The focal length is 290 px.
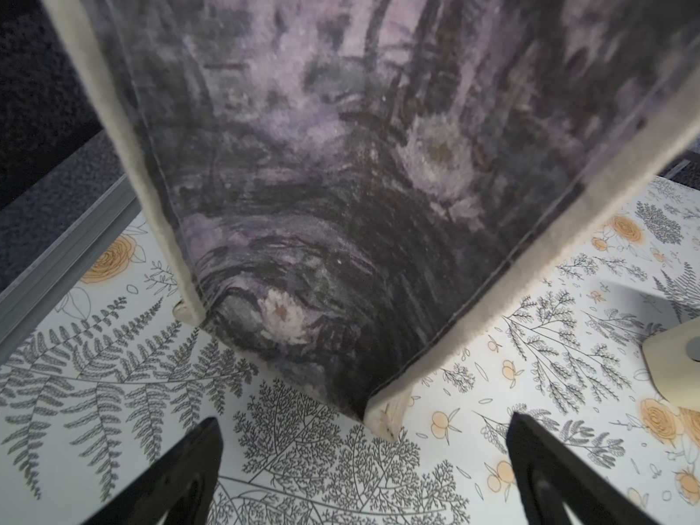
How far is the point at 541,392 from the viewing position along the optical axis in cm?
20.9

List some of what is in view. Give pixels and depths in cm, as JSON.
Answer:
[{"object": "cream tote bag", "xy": [348, 182], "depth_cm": 12.8}]

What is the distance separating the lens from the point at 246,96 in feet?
0.293

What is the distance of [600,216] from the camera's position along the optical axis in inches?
2.38

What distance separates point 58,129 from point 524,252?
0.335 meters

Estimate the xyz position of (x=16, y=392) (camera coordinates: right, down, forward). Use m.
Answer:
(-0.180, 0.066, 0.169)

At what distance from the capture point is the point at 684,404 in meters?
0.213

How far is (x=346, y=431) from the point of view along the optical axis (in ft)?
0.591

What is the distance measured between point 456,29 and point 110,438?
231mm

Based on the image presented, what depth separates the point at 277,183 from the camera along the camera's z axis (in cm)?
11.9

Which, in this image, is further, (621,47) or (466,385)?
(466,385)

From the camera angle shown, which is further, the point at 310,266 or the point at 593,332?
the point at 593,332

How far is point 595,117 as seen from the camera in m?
0.058

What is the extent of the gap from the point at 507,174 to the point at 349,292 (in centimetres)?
10.2

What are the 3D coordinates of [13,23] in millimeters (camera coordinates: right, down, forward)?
(-216, -144, 199)

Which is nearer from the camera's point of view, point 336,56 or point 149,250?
point 336,56

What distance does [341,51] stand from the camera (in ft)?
0.294

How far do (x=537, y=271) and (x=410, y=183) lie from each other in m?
0.053
